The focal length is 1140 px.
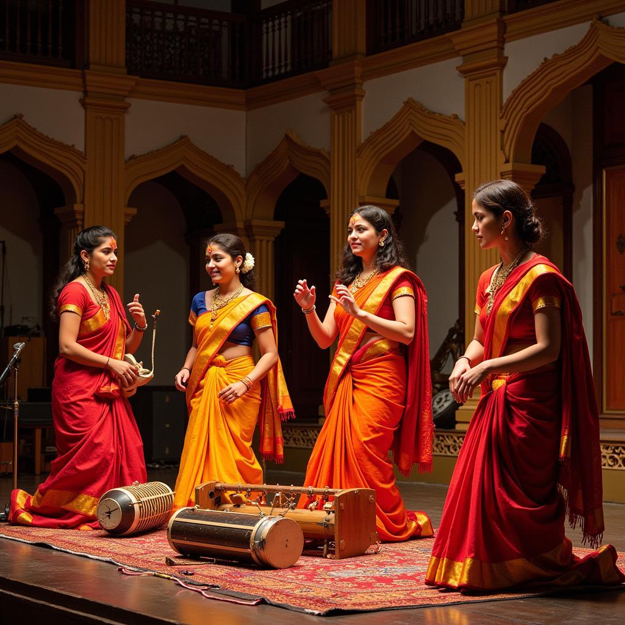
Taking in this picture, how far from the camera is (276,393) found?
19.7ft

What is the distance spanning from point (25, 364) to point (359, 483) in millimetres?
6452

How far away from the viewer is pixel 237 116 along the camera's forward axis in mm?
11359

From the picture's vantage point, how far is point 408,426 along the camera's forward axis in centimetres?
550

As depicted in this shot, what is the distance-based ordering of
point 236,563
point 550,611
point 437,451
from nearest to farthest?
point 550,611
point 236,563
point 437,451

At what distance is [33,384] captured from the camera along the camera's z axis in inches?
435

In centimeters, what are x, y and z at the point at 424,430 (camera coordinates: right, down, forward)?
(54, 57, 547)

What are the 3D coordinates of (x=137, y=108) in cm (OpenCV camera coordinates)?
(-166, -193, 1081)

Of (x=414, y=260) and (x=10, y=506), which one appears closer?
(x=10, y=506)

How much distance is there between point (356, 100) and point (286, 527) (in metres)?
6.18

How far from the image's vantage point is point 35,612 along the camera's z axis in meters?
4.12

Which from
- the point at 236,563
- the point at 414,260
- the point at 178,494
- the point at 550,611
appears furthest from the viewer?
the point at 414,260

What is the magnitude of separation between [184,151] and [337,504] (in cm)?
678

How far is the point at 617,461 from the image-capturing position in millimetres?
7930

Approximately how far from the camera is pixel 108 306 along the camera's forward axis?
20.4 ft

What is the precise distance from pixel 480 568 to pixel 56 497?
113 inches

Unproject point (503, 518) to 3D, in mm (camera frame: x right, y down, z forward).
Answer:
(652, 704, 3889)

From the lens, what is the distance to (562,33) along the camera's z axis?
8383 millimetres

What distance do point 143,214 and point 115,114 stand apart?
2042 millimetres

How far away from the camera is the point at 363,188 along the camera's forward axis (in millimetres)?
9977

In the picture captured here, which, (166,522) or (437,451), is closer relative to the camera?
(166,522)

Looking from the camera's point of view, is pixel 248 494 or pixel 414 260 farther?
pixel 414 260

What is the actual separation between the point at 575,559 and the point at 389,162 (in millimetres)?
6263
